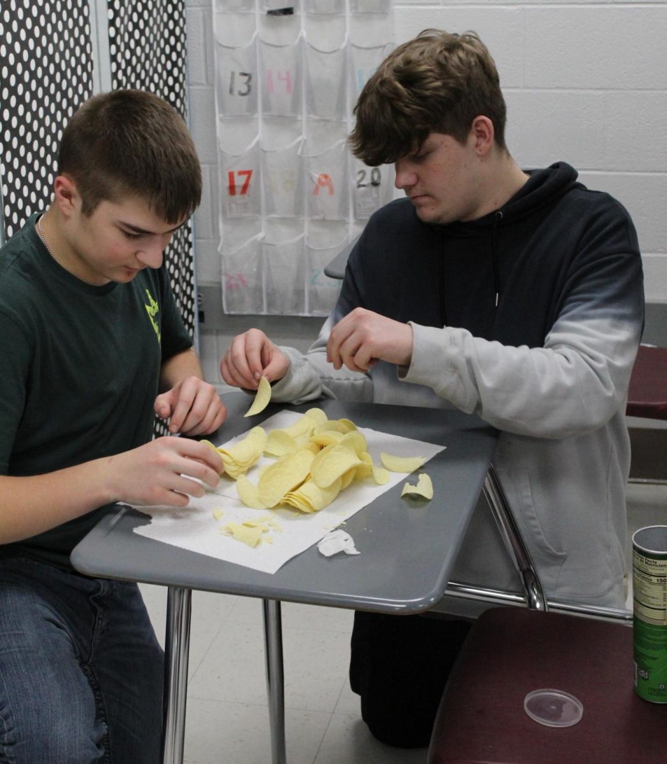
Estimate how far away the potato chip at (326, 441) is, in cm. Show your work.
Edges: (311, 443), (342, 434)
Physical size ~ 4.1 cm
Apparent size = sqrt((342 - 311)**2 + (443 - 434)**2) = 32 px
Focal length ~ 960 px
Depth = focal length * physical size / apparent size = 960 * 4.1 / 32 = 123.0 cm
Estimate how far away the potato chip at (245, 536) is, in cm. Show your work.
Edges: (223, 526), (260, 544)
Physical size ~ 4.3 cm
Apparent size = sqrt((260 - 223)**2 + (544 - 526)**2) = 41 px
Depth = focal length * physical size / apparent size = 960 * 4.3 / 41 = 100.7 cm
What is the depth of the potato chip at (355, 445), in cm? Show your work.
Edges: (343, 436), (367, 451)
Physical size ~ 3.5 cm
Apparent size = sqrt((367 - 343)**2 + (451 - 436)**2) = 28 px
Depth = focal length * physical size / apparent size = 960 * 3.5 / 28 = 120.0 cm
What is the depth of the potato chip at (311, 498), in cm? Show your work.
Edges: (285, 496), (337, 496)
Physical size ~ 6.0 cm
Apparent size = 337 - 285 = 52 px
Depth = focal length * physical size / apparent size = 960 * 6.0 / 52 = 110.8 cm
